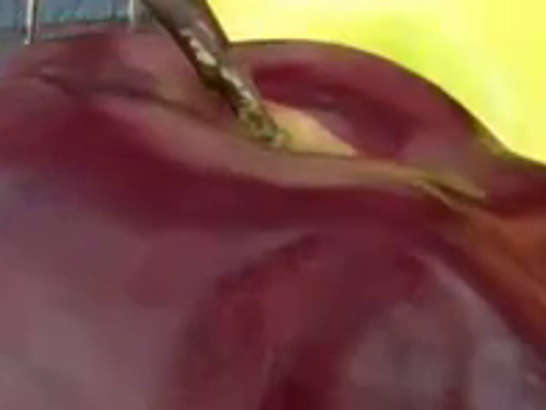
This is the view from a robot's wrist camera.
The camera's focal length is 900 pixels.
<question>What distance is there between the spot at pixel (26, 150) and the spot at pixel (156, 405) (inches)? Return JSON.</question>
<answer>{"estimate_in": 0.9}</answer>
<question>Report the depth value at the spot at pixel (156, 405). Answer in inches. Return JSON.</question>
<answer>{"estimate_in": 2.3}</answer>
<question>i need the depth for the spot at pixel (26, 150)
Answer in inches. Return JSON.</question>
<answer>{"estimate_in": 2.6}</answer>
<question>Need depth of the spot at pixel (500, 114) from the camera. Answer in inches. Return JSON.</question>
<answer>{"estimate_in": 5.2}</answer>
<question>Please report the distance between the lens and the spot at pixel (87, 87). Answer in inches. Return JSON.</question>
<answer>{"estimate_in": 2.9}</answer>
